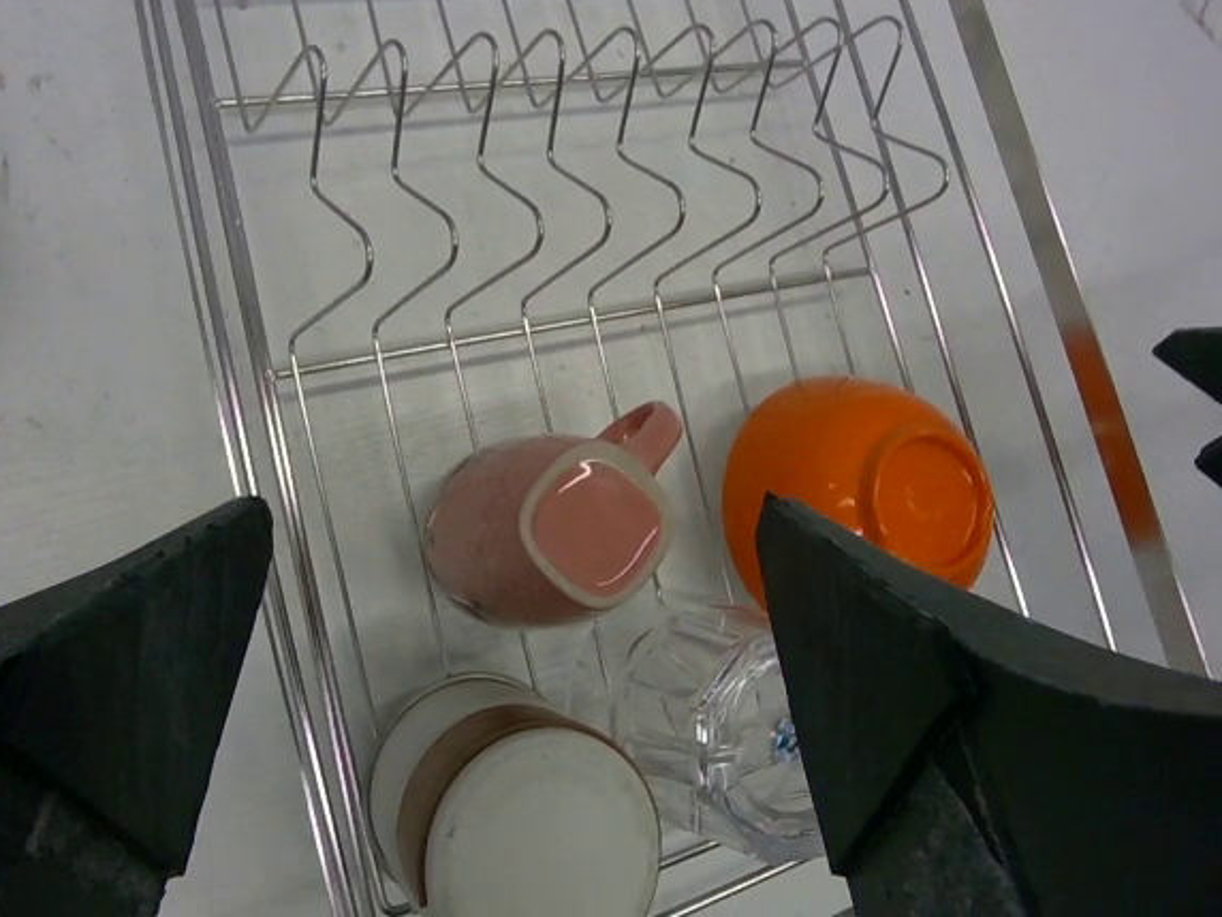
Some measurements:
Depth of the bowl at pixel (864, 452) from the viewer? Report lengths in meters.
It's 0.311 m away.
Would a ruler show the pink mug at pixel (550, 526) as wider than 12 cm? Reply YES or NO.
NO
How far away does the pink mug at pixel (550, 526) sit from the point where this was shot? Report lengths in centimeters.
Close to 23.0 cm.
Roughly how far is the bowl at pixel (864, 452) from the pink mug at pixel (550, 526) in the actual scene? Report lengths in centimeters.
Close to 14.4 cm.
